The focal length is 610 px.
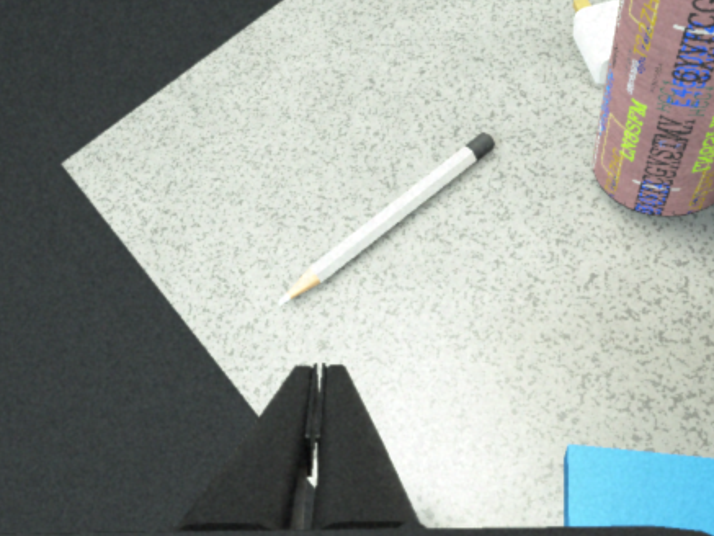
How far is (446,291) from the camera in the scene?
0.25 metres

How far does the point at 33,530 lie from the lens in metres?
1.02

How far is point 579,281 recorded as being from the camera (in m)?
0.24

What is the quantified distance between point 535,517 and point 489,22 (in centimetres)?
24.3

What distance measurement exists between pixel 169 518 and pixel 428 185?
35.49 inches

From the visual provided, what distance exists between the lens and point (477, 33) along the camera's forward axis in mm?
319

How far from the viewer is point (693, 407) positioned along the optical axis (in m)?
0.21

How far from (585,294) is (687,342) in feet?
0.12

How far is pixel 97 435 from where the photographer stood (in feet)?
3.55

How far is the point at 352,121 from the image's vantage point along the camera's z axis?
307 millimetres

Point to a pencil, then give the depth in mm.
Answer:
(392, 214), 263 mm

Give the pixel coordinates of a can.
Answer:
(713, 20)

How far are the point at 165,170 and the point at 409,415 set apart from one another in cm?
18.4

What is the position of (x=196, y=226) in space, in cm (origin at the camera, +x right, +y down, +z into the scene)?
(-7.8, -2.0, 29.5)

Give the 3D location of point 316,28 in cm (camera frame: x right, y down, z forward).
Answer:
(-2.4, -13.8, 35.0)

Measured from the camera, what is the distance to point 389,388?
0.23m
